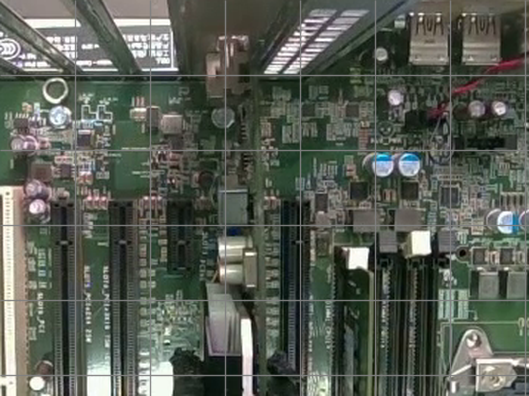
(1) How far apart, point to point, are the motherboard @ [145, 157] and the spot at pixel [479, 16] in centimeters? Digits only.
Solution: 12.2
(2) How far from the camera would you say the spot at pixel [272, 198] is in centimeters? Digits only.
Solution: 21.2
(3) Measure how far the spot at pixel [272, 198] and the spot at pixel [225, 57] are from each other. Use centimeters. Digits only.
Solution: 6.2
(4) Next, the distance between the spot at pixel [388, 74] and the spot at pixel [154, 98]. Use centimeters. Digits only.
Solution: 8.4
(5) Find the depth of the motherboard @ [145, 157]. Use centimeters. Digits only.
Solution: 20.6
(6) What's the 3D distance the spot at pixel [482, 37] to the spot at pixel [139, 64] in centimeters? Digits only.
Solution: 11.6
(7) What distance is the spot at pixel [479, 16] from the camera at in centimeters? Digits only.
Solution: 19.9
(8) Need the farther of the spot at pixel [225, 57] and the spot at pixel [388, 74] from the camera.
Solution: spot at pixel [388, 74]
